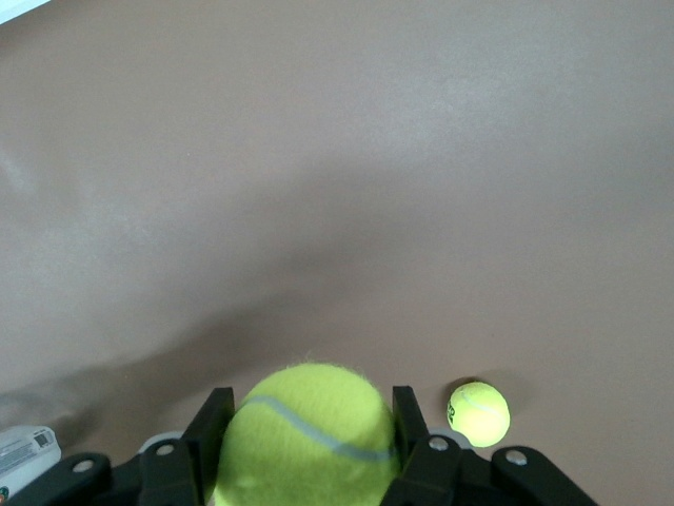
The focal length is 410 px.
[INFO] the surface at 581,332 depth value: 0.46 meters.
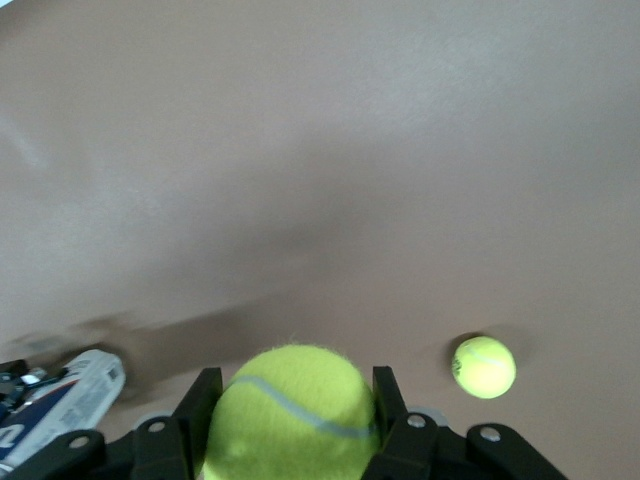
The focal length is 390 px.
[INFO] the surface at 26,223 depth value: 0.49 meters.
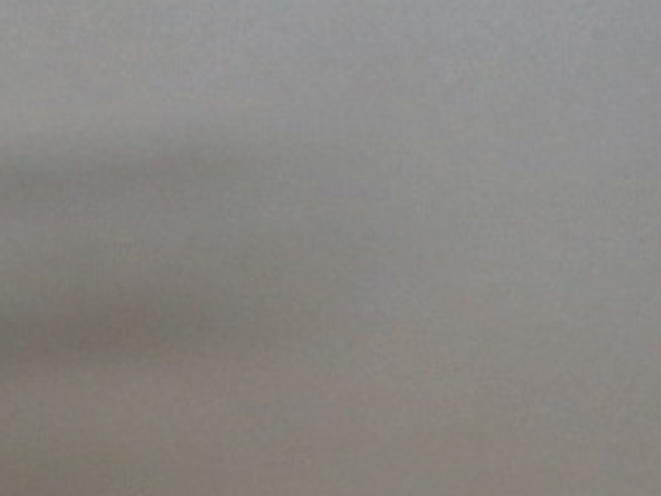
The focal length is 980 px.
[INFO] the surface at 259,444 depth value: 0.68 meters.
